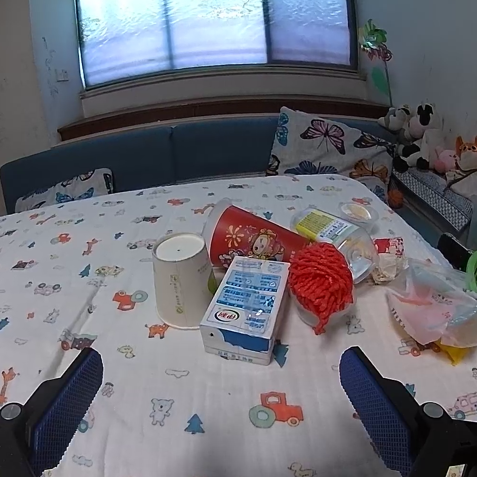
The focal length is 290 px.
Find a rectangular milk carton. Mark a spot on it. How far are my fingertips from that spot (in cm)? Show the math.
Where the fingertips would meet: pixel (217, 344), depth: about 13.1 cm
Rectangular milk carton: pixel (245, 308), depth: about 26.3 cm
Forward = object depth - fingertip depth = 26.3 - 13.1 = 13.2 cm
Right of the fingertips: about 2.4 cm
Down from the fingertips: about 0.2 cm
Straight-line distance = sqrt(forward^2 + right^2 + down^2) = sqrt(13.2^2 + 2.4^2 + 0.2^2) = 13.4 cm
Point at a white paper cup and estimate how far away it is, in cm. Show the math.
Pixel: (182, 286)
Edges: (180, 232), (186, 329)
Span in pixels = sqrt((186 - 180)^2 + (329 - 232)^2) = 97 px
Real span: about 10.0 cm
Distance from the camera = focal length * real span / span in pixels = 290 * 10.0 / 97 = 29.9 cm
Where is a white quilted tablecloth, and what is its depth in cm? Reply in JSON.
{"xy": [171, 443], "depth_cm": 19.9}
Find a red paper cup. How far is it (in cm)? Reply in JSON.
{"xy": [248, 240], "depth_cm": 32.1}
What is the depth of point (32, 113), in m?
1.241
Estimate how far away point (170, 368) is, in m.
0.262
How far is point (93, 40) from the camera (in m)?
1.509
